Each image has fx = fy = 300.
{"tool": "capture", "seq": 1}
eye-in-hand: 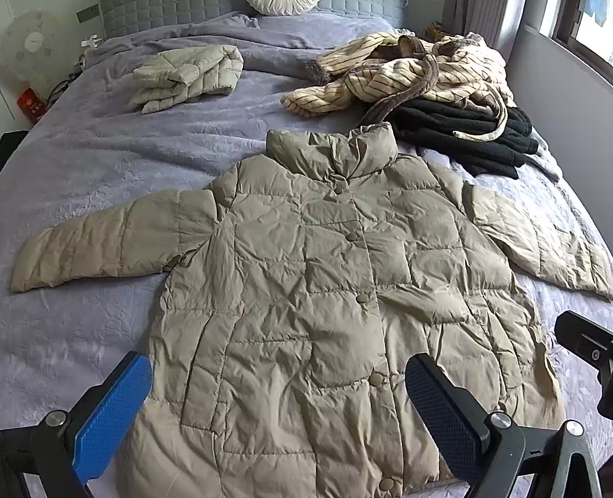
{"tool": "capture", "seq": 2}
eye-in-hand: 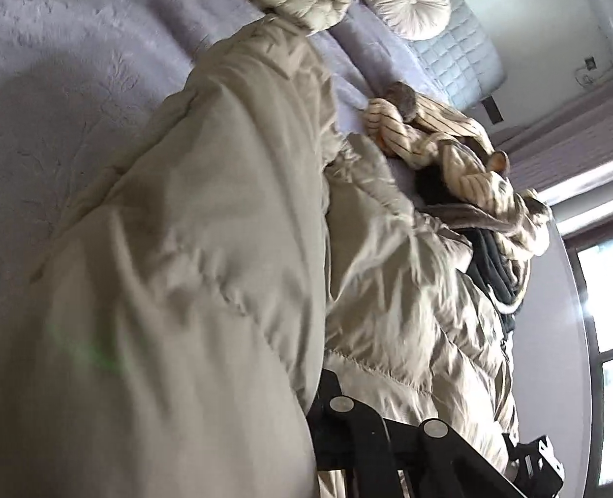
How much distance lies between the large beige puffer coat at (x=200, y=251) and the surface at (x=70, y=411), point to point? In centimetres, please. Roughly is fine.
roughly 5 cm
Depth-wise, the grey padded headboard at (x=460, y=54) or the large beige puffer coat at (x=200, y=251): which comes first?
the large beige puffer coat
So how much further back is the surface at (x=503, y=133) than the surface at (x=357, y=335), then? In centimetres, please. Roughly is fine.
roughly 141 cm
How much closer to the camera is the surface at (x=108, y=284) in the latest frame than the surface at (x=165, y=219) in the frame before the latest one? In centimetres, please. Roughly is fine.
22 cm
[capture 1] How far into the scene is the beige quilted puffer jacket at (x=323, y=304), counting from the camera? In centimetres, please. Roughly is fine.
roughly 23 cm
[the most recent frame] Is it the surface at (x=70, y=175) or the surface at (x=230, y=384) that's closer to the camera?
the surface at (x=230, y=384)
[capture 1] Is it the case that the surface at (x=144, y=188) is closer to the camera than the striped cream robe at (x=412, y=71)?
no
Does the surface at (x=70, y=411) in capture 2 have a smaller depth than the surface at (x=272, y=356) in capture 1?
yes
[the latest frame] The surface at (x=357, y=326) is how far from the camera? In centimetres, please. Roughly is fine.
roughly 15 cm
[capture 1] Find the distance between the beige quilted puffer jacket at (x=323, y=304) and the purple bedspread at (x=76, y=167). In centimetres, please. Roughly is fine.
roughly 70 cm
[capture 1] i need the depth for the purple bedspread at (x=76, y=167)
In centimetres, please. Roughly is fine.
roughly 56 cm
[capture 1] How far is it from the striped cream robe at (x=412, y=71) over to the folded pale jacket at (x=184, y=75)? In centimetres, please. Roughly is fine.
roughly 59 cm
